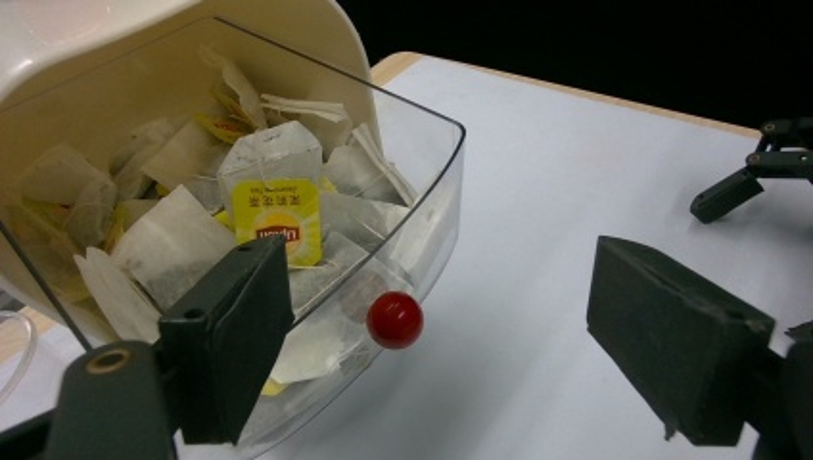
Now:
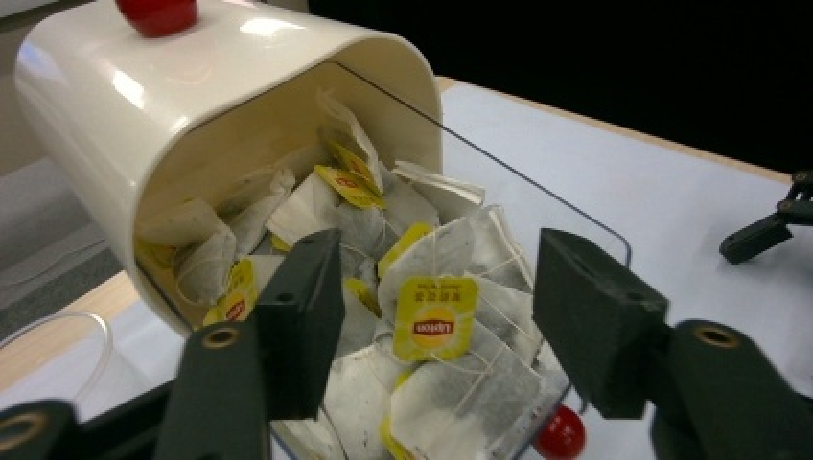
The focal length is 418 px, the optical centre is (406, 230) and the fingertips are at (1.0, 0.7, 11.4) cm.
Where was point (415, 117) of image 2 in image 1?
[323, 72]
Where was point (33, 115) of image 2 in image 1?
out of view
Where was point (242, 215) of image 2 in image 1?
[126, 167]
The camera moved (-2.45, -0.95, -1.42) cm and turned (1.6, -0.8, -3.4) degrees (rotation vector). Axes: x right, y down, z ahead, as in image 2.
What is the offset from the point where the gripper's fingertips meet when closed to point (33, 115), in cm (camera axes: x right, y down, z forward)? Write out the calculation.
Match in image 1: out of view, so can't triangulate
Estimated depth ≈ 16.9 cm
Right of the camera ≈ -15.3 cm
Down from the camera ≈ -4.7 cm
From the fingertips = (right, down, depth) - fingertips = (-15.3, -4.7, 16.9) - (1.0, 0.7, 11.4) = (-16.3, -5.4, 5.5) cm
Between the fingers? no
